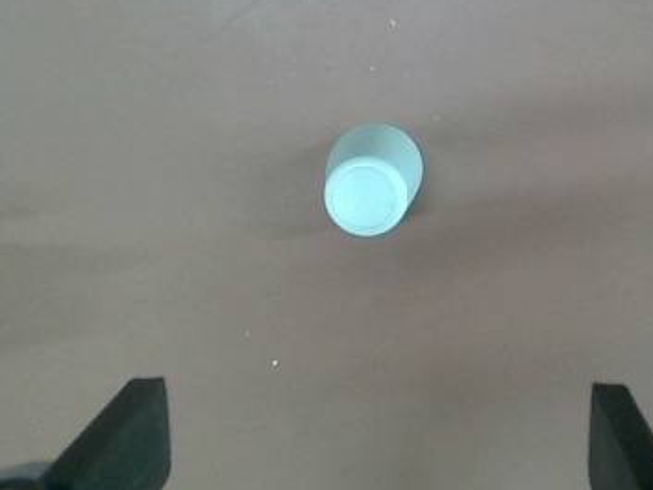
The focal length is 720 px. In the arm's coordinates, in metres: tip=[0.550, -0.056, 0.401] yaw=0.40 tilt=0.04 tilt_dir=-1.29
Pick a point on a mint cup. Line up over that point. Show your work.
Mint cup: pixel (372, 183)
Where the gripper would land: (417, 133)
Error right in the picture ≈ -0.030 m
Error up in the picture ≈ -0.021 m
Picture right, in the arm's axes = (cos(yaw), sin(yaw)) = (cos(0.40), sin(0.40)) = (0.921, 0.389)
Picture up, in the arm's axes = (-sin(yaw), cos(yaw)) = (-0.389, 0.921)
Move = error right * picture right + error up * picture up = -0.030 * (0.921, 0.389) + (-0.021) * (-0.389, 0.921) = (-0.019, -0.031) m
Goal = tip + move = (0.550, -0.056) + (-0.019, -0.031) = (0.531, -0.087) m
Length of the move = sqrt((-0.019)^2 + (-0.031)^2) = 0.036 m
Lined up to begin with (within 0.02 m)? 0.036 >= 0.02, so no
